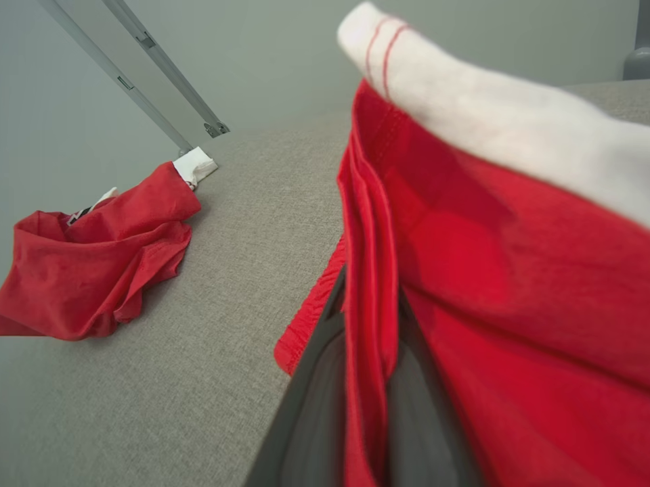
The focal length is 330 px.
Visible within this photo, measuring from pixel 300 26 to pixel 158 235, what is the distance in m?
0.461

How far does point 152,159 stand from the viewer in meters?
0.805

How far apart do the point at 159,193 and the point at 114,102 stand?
0.601 m

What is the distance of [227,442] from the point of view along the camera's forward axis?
6.52 inches

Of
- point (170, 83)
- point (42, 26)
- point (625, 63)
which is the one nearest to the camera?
point (625, 63)

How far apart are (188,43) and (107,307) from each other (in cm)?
66.6

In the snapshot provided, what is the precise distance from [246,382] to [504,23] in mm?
512

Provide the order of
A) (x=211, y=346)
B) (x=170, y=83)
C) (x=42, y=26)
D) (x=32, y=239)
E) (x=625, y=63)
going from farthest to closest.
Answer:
(x=170, y=83) → (x=42, y=26) → (x=625, y=63) → (x=32, y=239) → (x=211, y=346)

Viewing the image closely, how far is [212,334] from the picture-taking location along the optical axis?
0.215 metres

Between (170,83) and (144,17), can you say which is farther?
(170,83)

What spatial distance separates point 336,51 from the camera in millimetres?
563

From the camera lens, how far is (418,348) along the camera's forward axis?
0.071 metres

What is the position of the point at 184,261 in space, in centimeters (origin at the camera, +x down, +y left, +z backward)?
(1.5, 11.6, -28.7)

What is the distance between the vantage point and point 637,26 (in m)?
0.339

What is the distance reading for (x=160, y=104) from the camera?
80.8cm

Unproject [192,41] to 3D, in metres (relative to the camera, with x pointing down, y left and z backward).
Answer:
(-0.420, 0.274, -0.703)

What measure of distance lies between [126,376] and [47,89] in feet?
2.278

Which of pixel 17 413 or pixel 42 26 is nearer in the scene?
pixel 17 413

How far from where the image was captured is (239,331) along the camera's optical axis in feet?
0.674

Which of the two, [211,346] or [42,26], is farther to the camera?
[42,26]

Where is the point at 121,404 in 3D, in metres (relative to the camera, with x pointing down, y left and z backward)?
(0.105, 0.132, -0.225)

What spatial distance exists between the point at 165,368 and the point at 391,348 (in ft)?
0.647

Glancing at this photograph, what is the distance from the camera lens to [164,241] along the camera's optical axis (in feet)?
0.951
